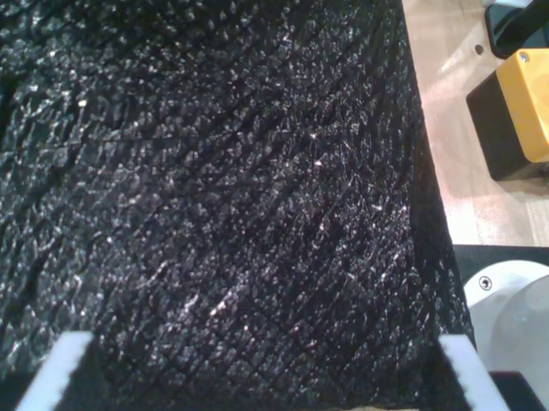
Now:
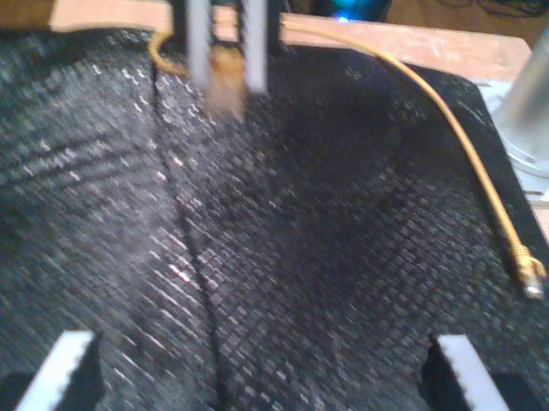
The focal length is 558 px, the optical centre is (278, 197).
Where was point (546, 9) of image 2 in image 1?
out of view
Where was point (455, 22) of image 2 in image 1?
out of view
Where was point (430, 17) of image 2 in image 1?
out of view
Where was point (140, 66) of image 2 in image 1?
out of view
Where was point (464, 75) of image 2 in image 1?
out of view
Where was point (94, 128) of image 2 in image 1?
out of view
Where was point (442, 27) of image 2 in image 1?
out of view
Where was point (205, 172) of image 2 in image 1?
out of view
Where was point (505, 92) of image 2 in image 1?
out of view
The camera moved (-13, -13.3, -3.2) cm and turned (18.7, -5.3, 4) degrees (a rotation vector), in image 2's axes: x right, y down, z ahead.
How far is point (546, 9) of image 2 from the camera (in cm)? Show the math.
Same point in image 1: out of view, so can't triangulate
Estimated depth ~ 209.5 cm
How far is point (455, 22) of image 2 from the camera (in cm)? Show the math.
Same point in image 1: out of view, so can't triangulate
Estimated depth ~ 193.1 cm
